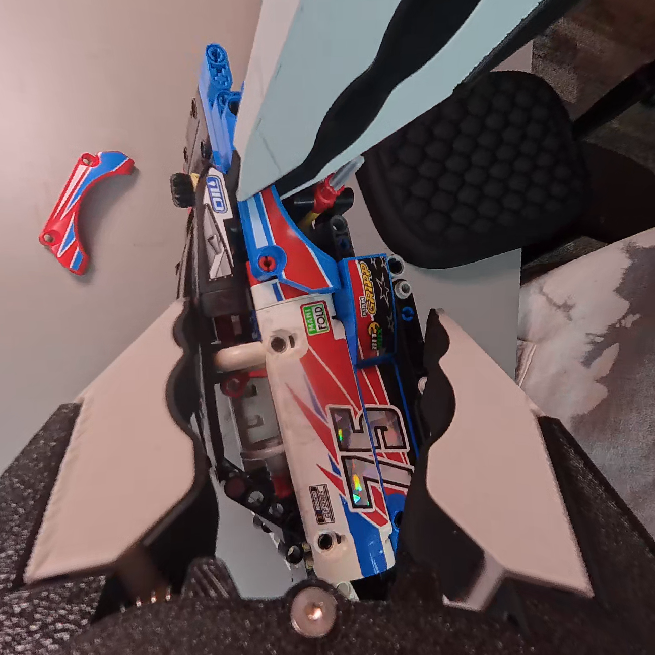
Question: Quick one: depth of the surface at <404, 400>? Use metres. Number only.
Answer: 0.132

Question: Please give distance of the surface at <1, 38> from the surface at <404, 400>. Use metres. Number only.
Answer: 0.290

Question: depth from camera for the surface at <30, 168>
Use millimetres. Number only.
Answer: 219

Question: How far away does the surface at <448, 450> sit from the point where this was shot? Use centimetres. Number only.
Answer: 8.0

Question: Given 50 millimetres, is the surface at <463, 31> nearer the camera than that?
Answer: No.

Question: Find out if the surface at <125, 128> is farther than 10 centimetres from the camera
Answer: Yes.

